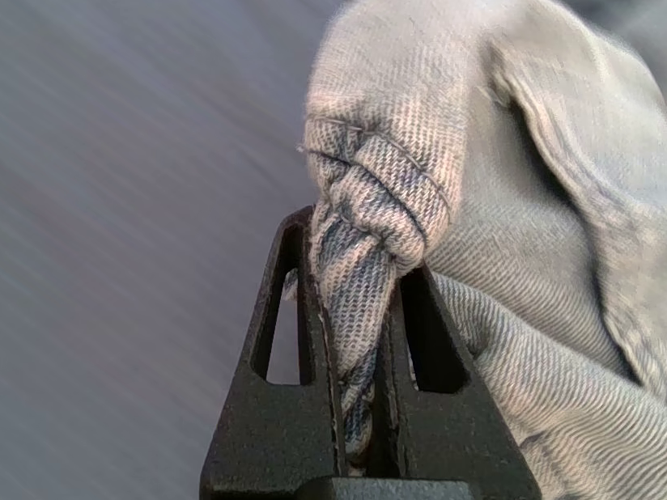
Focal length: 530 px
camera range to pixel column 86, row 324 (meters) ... 0.180
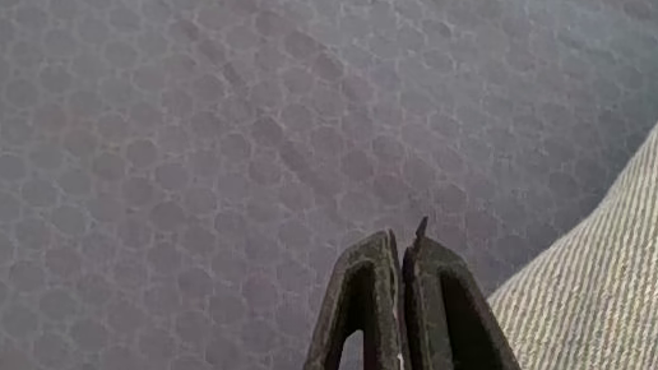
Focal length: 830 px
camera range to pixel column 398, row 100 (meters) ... 0.171
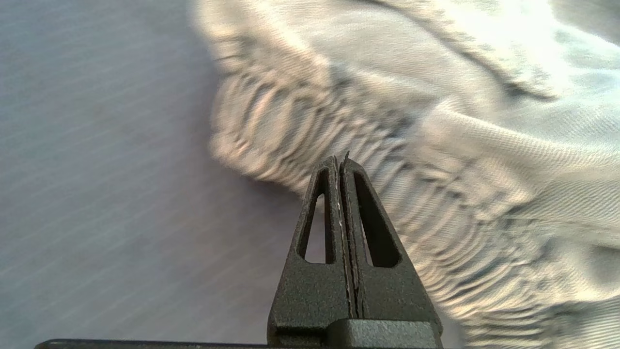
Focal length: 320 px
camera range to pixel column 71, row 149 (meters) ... 0.151
